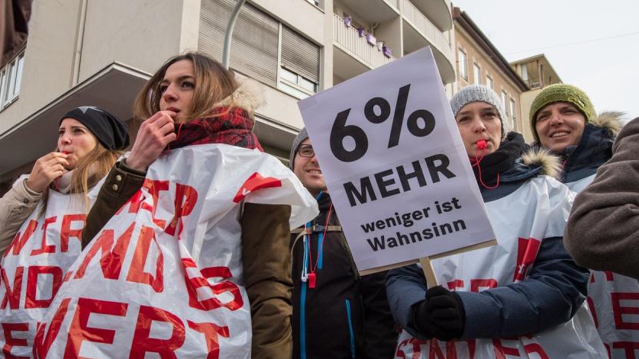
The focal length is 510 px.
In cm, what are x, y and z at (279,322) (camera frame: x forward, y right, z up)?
(172, -14, -49)

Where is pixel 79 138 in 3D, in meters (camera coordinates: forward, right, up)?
(2.78, -1.32, 0.23)

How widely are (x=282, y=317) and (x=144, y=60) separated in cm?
901

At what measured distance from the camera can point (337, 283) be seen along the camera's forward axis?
2519 mm

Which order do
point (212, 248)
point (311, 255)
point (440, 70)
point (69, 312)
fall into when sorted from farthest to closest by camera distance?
1. point (440, 70)
2. point (311, 255)
3. point (212, 248)
4. point (69, 312)

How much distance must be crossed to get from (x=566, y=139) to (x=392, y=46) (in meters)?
14.2

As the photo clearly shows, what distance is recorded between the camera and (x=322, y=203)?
2868mm

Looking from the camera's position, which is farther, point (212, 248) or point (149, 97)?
point (149, 97)

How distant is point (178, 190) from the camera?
186cm

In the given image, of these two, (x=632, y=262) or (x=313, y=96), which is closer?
(x=632, y=262)

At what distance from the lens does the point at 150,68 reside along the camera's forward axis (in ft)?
31.1

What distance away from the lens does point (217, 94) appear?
2.15 meters

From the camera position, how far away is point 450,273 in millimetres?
2134

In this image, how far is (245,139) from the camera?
2.08 m

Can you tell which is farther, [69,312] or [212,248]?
[212,248]

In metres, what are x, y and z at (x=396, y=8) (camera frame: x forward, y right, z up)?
(16.70, 2.51, 5.57)

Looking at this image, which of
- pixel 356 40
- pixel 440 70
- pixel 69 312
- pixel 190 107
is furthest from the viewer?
pixel 440 70

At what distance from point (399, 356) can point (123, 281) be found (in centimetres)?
119

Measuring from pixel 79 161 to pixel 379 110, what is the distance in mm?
1658

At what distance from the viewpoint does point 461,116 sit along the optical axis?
2.67m

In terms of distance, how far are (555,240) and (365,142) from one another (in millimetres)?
852

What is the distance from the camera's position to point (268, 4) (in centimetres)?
1100

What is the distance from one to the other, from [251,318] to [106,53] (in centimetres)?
1075
